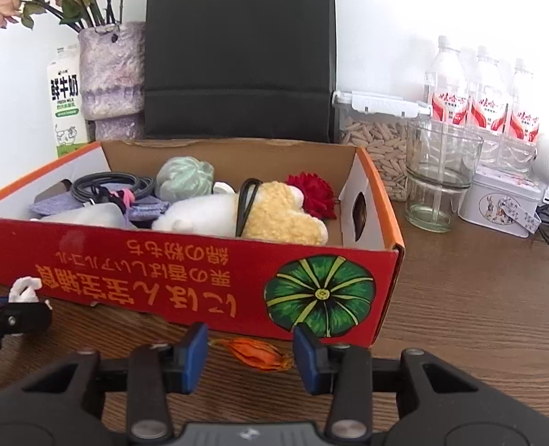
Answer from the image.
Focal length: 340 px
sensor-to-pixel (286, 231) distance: 21.6 centimetres
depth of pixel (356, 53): 44.2 centimetres
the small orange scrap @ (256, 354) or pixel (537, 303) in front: The small orange scrap @ (256, 354)
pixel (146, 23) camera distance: 38.3 centimetres
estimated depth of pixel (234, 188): 38.6 centimetres
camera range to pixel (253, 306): 18.5 centimetres
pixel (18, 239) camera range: 18.8 centimetres
